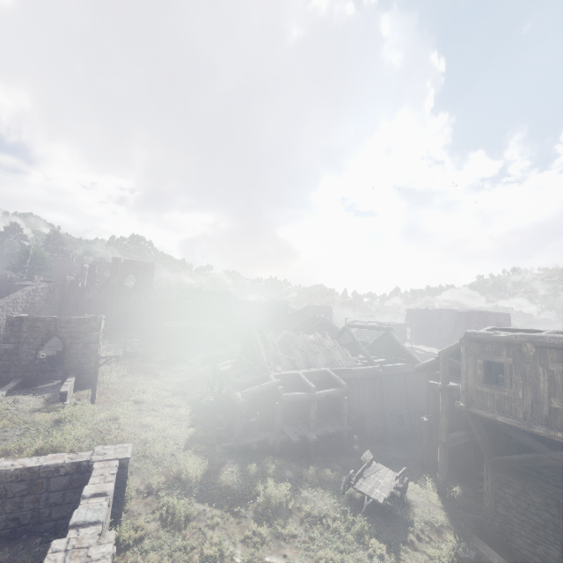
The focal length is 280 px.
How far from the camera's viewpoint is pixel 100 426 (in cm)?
1552

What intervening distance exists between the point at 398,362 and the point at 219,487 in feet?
61.7

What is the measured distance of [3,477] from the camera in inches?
362

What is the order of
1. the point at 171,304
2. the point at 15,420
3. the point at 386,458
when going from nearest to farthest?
the point at 15,420 < the point at 386,458 < the point at 171,304

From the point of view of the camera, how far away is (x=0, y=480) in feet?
30.1

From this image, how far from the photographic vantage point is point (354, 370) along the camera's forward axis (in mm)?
21516

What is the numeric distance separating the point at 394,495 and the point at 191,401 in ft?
52.7

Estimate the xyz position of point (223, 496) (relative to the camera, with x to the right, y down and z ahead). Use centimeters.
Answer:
(-254, 935, 1224)

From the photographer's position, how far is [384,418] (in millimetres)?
21609

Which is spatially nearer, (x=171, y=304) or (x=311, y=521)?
(x=311, y=521)

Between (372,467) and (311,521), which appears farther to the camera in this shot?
(372,467)

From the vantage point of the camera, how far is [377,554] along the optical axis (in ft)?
34.1

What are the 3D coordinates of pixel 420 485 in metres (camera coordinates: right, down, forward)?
(7.44, 10.94, 15.12)

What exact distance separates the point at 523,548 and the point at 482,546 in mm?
1673

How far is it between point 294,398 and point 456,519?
30.1 ft

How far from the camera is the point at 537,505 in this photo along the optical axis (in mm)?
10914

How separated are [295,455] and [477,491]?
1023cm

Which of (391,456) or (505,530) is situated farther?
(391,456)

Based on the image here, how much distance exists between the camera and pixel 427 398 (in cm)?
1797

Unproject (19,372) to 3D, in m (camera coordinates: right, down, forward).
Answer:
(-19.51, 6.79, 20.98)

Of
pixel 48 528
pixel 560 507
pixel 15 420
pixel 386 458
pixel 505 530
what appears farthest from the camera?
pixel 386 458

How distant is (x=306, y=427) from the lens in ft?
58.4

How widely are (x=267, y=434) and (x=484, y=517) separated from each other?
421 inches
